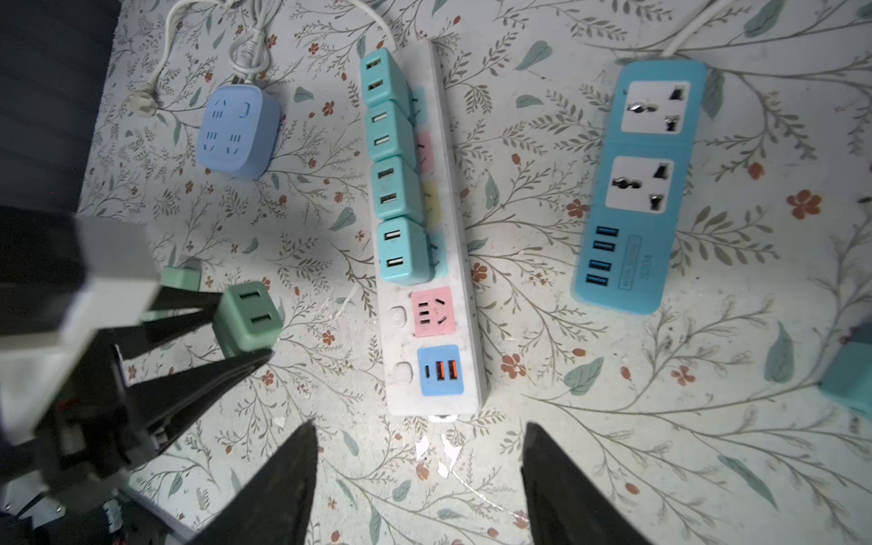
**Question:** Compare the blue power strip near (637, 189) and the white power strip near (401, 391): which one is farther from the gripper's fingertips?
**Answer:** The blue power strip

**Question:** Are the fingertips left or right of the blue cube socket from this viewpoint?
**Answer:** Right

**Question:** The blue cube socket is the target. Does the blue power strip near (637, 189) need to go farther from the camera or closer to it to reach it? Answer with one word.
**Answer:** Farther

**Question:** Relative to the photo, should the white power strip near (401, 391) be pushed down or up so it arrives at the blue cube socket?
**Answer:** Up

